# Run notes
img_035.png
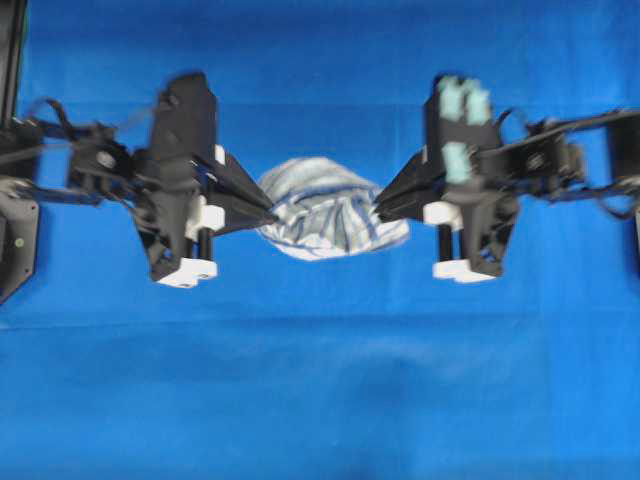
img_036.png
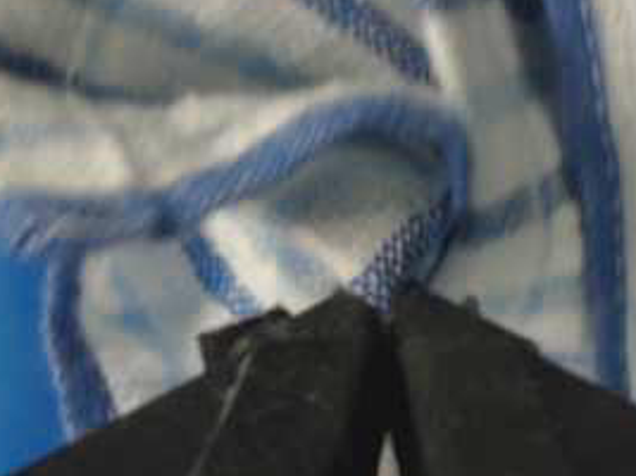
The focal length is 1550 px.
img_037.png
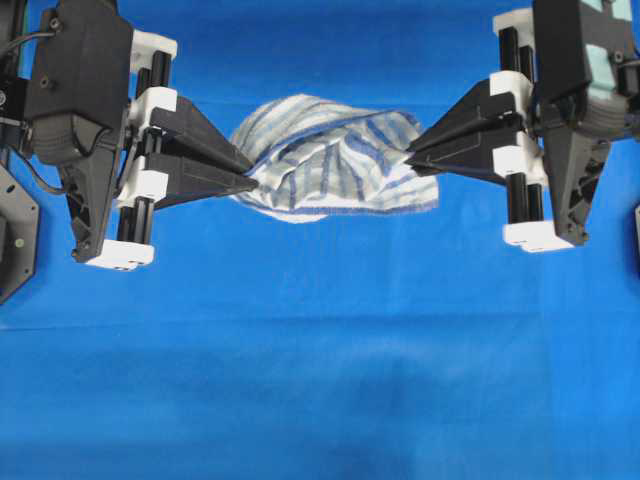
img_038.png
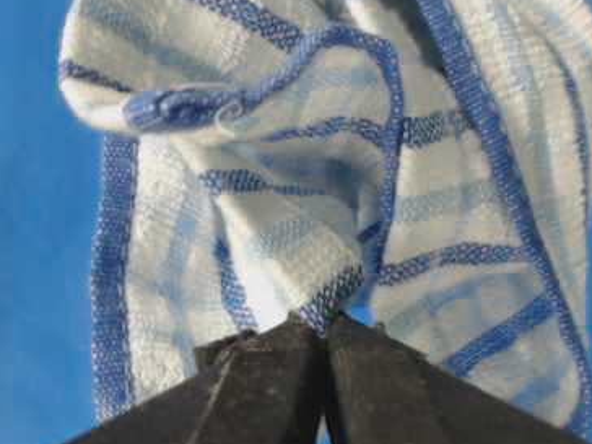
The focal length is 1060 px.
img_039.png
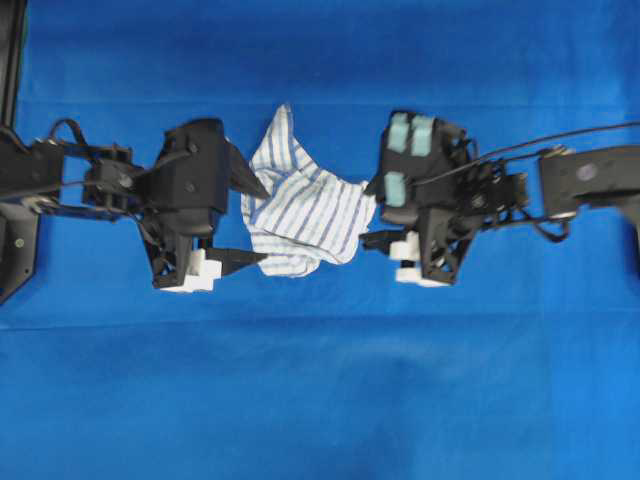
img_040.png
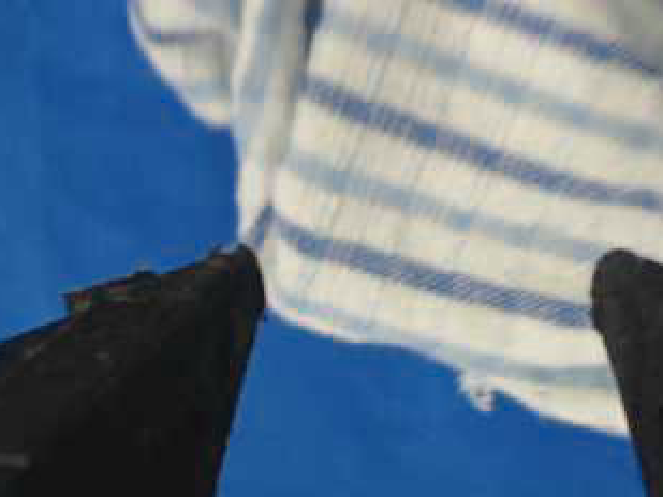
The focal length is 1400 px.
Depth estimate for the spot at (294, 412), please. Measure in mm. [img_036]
108
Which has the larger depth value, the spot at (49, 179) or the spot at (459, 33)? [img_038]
spot at (49, 179)
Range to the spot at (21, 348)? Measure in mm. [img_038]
513
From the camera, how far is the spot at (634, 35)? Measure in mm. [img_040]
285
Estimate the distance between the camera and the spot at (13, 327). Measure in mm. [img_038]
526
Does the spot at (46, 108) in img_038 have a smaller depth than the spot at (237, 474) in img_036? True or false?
False
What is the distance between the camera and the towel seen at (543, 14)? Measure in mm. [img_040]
282
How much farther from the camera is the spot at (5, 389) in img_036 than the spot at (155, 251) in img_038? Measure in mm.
240
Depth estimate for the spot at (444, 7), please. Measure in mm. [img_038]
159
